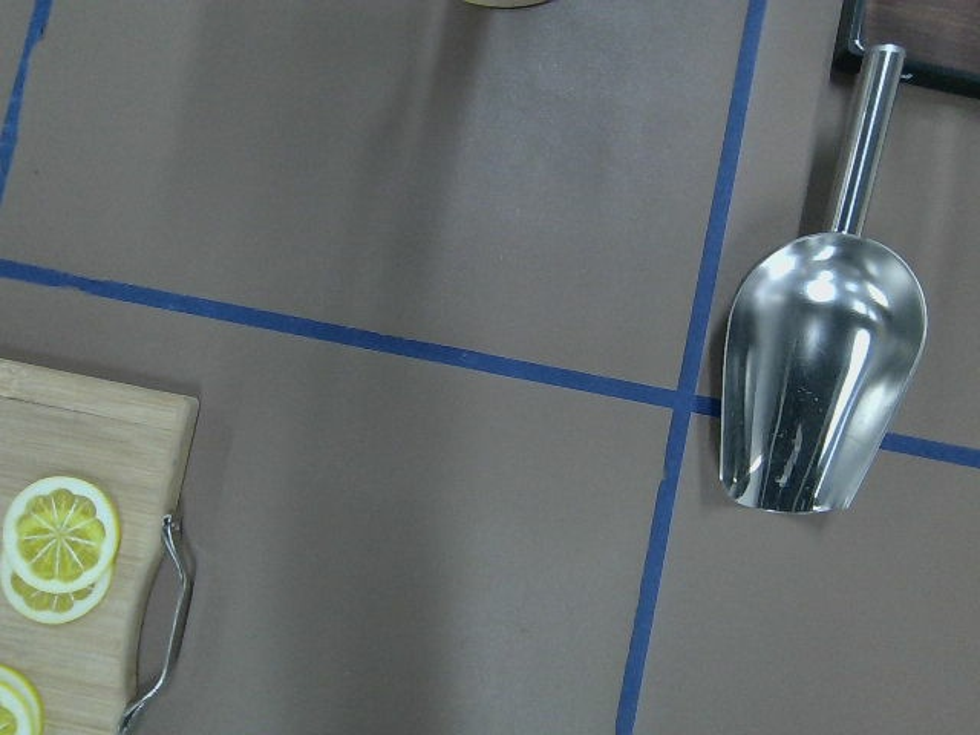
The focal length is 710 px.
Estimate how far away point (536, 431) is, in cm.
38.8
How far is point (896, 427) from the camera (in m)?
0.389
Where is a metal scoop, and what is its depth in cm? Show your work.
Pixel: (824, 340)
Endpoints: (772, 255), (925, 319)
Size in pixels = sqrt((925 - 772)^2 + (319 - 255)^2) = 166 px
Actual size ≈ 8.0 cm
Distance = focal length * actual size / size in pixels = 710 * 8.0 / 166 = 34.2 cm
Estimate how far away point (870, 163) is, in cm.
35.2
